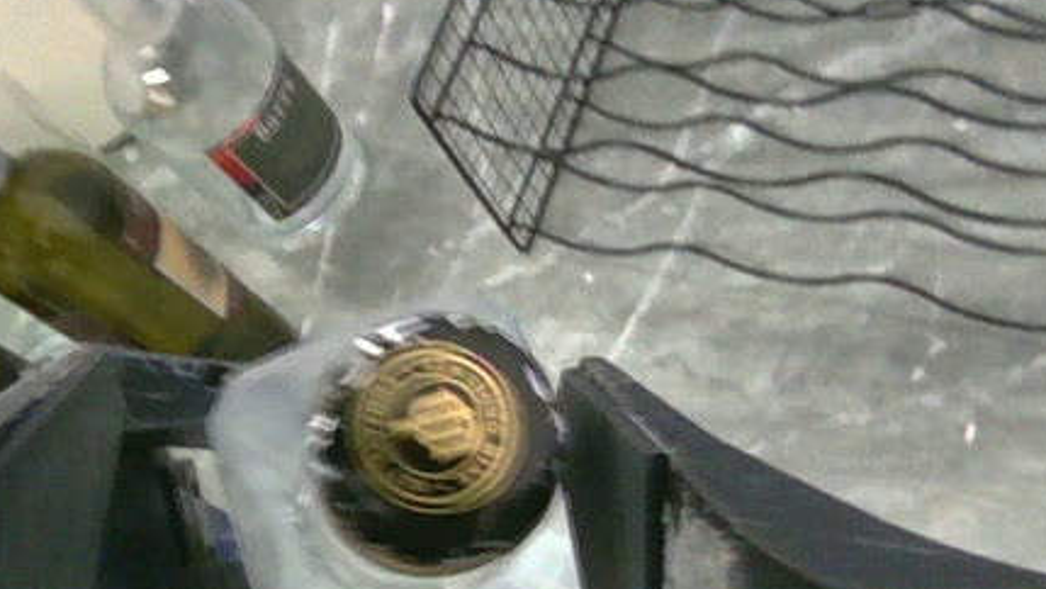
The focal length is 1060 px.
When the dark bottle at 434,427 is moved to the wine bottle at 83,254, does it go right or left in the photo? left
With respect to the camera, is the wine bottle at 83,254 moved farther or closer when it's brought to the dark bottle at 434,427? closer
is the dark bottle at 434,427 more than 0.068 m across nope
